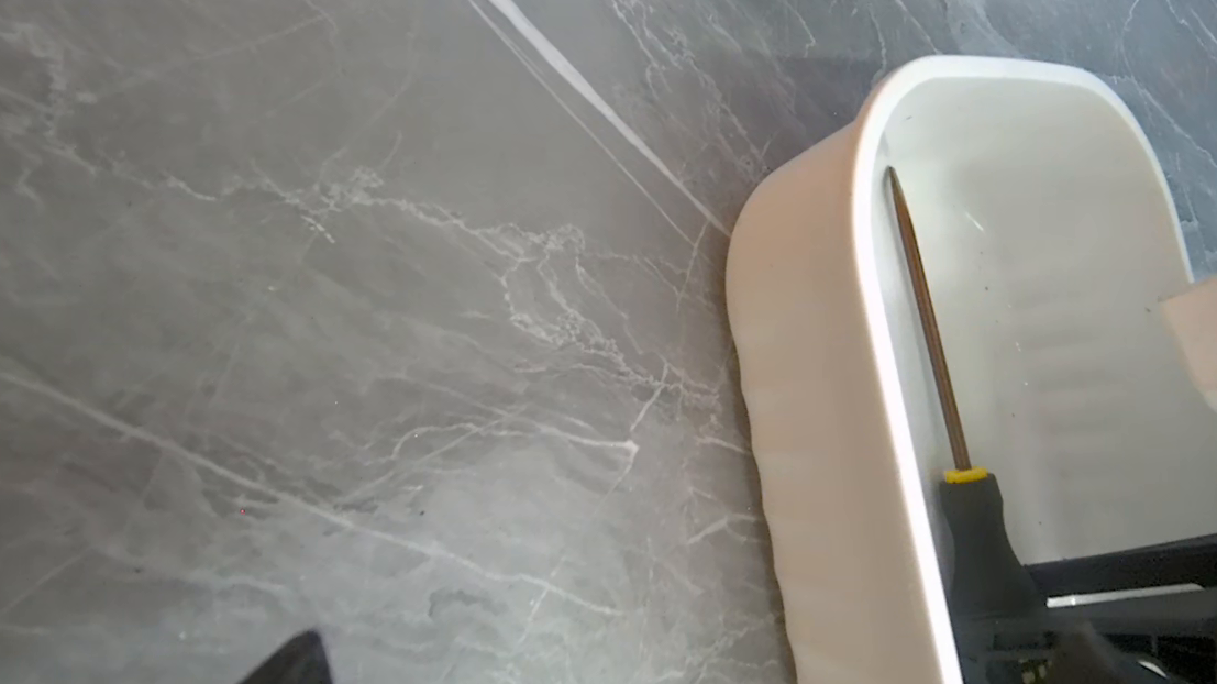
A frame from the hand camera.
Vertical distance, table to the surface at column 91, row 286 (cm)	0.0
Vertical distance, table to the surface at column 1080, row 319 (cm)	2.9
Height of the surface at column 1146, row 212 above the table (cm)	6.1
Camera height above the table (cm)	17.1
